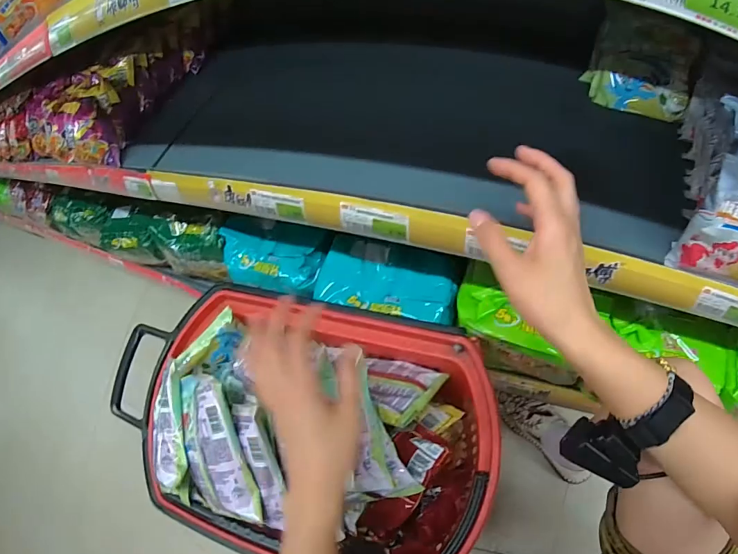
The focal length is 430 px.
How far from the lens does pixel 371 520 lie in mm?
445

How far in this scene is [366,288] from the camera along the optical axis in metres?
0.60

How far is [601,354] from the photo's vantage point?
256 millimetres

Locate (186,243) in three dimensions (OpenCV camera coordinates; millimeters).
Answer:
(-333, -65, 718)

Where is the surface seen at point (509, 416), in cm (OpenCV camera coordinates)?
(24.8, 25.2, 71.2)

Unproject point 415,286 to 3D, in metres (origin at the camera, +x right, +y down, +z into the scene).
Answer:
(0.063, 0.013, 0.574)

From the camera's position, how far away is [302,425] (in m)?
0.31

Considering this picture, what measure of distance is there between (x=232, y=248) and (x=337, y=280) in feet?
0.67

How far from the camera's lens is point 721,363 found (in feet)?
1.37

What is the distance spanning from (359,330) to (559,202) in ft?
1.00

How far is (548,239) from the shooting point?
270mm

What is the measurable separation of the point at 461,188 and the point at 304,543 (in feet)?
1.14

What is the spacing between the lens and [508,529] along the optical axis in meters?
0.64

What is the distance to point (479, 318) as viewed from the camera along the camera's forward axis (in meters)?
0.52

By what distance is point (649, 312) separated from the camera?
470 mm
